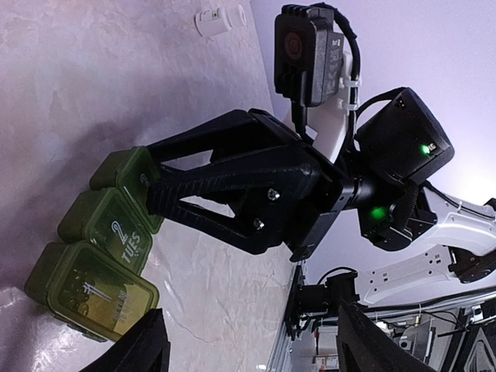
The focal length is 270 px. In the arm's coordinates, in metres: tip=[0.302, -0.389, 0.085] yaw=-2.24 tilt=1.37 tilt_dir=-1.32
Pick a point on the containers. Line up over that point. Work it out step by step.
Containers: pixel (101, 256)
Going straight down, the gripper lands at: (108, 310)
Offset right in the picture ≈ -0.032 m
Offset up in the picture ≈ 0.022 m
Picture right, in the arm's axes = (cos(yaw), sin(yaw)) = (cos(-2.24), sin(-2.24)) = (-0.620, -0.784)
Picture up, in the arm's axes = (-sin(yaw), cos(yaw)) = (0.784, -0.620)
Move = offset right · picture right + offset up · picture up = -0.032 · (-0.620, -0.784) + 0.022 · (0.784, -0.620) = (0.037, 0.011) m
Goal = tip + move = (0.302, -0.389) + (0.037, 0.011) = (0.339, -0.378) m
Distance to move = √(0.037² + 0.011²) = 0.039 m
Already lined up (within 0.02 m)? 0.039 ≥ 0.02, so no
